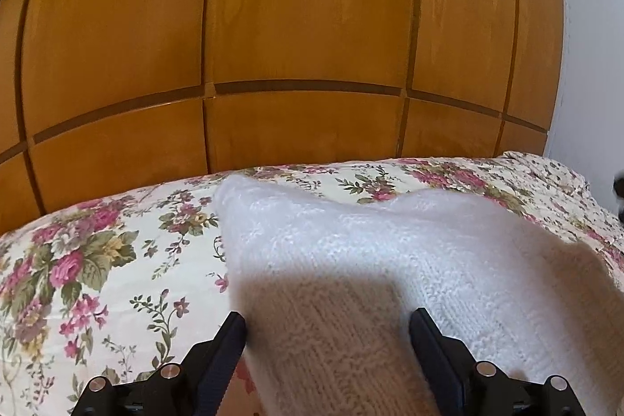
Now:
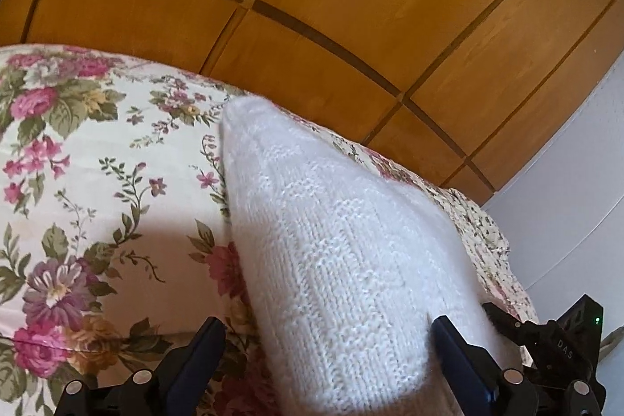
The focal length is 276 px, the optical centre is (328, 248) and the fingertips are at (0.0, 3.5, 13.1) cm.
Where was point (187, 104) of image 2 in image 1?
[194, 214]
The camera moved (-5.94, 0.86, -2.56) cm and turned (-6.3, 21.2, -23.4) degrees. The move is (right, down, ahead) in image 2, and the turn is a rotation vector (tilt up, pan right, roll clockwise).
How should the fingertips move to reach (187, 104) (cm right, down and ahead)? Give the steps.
Match in image 1: (194, 214)
Lens distortion: too large to triangulate
Depth by eye ≈ 22.9 cm
Right of the camera ≈ -14.6 cm
Down from the camera ≈ -14.9 cm
Offset = (right, down, depth) - fingertips = (-14.6, -14.9, 22.9) - (0.0, 3.5, 13.1) = (-14.6, -18.4, 9.8) cm
Between the fingers? no
